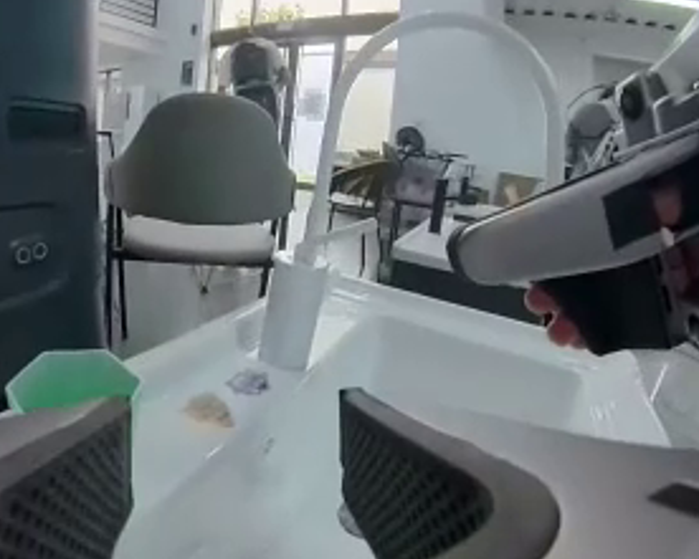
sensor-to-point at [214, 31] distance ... 507 cm.
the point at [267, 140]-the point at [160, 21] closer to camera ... The point at [267, 140].
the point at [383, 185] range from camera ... 271 cm.
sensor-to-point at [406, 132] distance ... 460 cm.
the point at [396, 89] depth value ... 451 cm.
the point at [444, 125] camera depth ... 449 cm.
